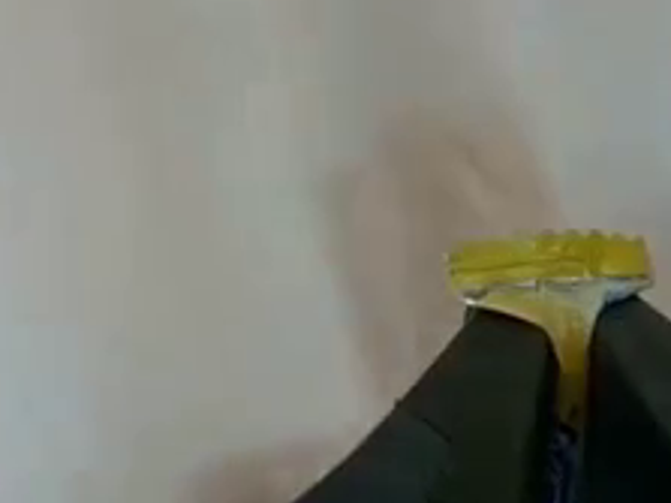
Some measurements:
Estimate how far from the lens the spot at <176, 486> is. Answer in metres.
About 0.194 metres
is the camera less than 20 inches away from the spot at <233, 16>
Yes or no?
Yes
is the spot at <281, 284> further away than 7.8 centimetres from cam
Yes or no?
Yes
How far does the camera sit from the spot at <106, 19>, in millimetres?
About 201 millimetres
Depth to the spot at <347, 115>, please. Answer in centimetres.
About 18.3 centimetres
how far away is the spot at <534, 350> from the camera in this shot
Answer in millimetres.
About 86 millimetres
